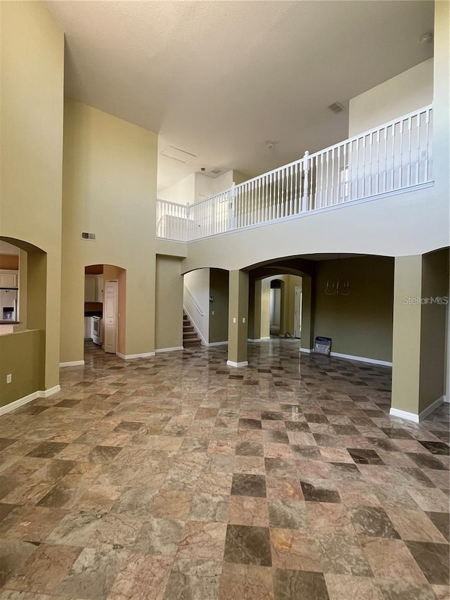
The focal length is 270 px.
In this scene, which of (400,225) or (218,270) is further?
(218,270)

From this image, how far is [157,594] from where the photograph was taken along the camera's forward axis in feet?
5.09

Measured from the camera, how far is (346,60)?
5.19 meters

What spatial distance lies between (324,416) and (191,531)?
8.78 ft

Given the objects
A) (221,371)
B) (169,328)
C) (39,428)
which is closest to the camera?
(39,428)

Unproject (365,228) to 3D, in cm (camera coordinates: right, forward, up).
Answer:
(227, 442, 115)

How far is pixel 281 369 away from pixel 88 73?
774 centimetres

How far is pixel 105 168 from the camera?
23.1 ft

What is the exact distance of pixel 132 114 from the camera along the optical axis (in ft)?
23.0

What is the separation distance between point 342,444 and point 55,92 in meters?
6.84

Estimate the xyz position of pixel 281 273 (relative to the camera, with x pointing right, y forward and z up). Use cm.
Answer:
(192, 931, 91)

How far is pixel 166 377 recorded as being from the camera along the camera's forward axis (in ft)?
19.1

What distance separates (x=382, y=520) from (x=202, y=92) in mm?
7733

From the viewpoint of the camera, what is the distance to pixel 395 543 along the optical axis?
1.92 metres

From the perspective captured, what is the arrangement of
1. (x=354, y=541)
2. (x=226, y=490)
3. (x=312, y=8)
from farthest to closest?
(x=312, y=8)
(x=226, y=490)
(x=354, y=541)

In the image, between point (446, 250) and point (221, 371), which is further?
point (221, 371)

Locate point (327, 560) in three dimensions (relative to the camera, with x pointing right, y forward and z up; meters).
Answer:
(0.66, 1.77, -1.68)

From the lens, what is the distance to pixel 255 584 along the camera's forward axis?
64.1 inches

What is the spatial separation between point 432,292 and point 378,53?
446cm

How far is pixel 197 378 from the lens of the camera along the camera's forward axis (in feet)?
19.1

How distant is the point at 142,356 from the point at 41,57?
6403mm

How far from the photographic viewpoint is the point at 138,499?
2.29m

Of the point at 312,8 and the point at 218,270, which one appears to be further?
the point at 218,270
